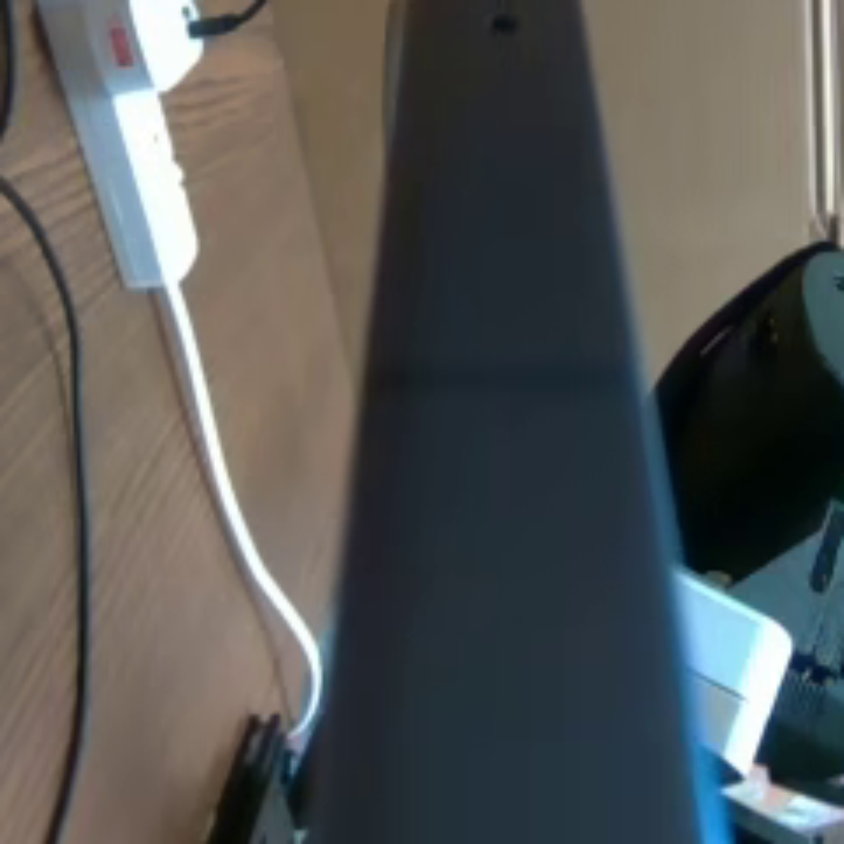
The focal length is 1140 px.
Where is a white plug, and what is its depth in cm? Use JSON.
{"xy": [113, 15], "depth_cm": 51.9}
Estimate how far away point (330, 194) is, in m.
0.97
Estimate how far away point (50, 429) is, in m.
0.50
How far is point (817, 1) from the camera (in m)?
0.89
